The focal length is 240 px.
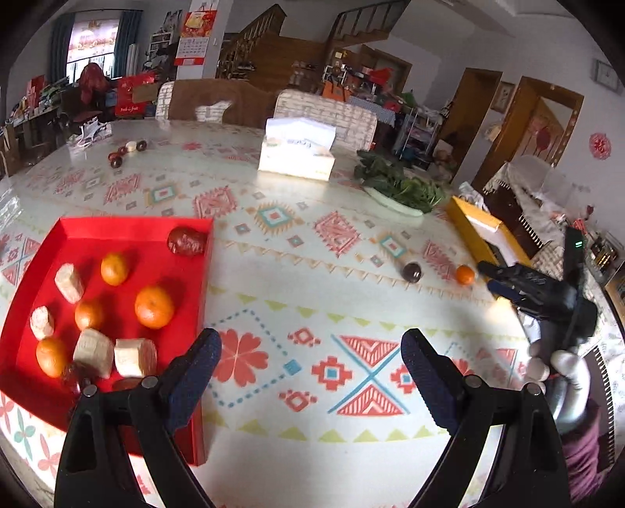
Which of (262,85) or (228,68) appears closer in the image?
(228,68)

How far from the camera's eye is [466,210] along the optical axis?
55.1 centimetres

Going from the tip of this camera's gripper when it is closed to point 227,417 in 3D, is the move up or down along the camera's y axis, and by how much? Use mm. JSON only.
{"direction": "down", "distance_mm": 84}

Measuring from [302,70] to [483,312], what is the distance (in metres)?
3.733

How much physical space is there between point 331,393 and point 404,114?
4283 mm

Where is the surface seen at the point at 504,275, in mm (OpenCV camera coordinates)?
(221, 14, 210)

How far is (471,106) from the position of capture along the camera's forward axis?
2336 mm

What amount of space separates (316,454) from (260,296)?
0.524 feet

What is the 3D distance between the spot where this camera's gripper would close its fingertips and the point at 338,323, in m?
0.115

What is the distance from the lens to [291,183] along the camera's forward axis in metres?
0.419

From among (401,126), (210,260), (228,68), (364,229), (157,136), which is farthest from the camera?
(401,126)

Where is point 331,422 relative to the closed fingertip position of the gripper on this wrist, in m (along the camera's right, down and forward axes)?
(0.016, 0.096, 0.036)

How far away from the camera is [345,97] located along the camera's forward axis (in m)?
2.237

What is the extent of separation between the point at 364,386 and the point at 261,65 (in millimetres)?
4153

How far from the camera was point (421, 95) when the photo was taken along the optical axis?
353.6 cm

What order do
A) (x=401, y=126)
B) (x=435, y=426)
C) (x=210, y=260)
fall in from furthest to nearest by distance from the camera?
1. (x=401, y=126)
2. (x=210, y=260)
3. (x=435, y=426)

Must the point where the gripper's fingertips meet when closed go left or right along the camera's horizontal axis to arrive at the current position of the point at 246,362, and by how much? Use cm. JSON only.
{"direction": "left", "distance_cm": 5.5}

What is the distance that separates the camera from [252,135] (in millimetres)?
579

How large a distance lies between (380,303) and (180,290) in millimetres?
220

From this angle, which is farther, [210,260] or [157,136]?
[157,136]

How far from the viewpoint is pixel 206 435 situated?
13.4 centimetres

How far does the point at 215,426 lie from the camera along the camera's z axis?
0.141 m

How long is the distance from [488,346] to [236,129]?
2.526ft

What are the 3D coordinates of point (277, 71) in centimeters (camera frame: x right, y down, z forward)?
(-52.2, -295.8, 281.3)

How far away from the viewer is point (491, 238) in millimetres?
534

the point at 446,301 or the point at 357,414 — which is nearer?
the point at 357,414

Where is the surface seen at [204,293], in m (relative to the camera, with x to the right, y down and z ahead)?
(-0.101, 0.029, 0.211)
